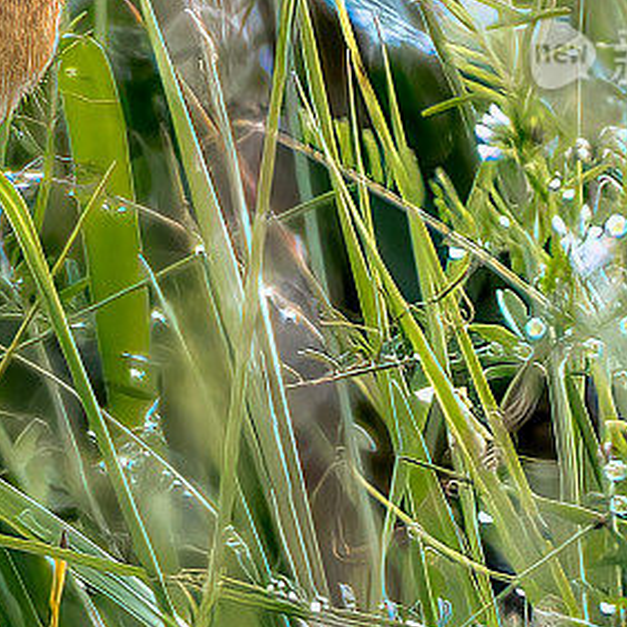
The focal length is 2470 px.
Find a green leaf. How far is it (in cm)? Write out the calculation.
Position in the image: (110, 227)
Edge pixels: (83, 36), (136, 423)
Apparent span = sqrt((136 - 83)^2 + (423 - 36)^2) = 391 px
Actual span: about 7.7 cm
Depth = focal length * actual span / apparent span = 2470 * 7.7 / 391 = 48.6 cm
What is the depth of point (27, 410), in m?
0.55
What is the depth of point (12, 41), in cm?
39.7
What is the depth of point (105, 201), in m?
0.47
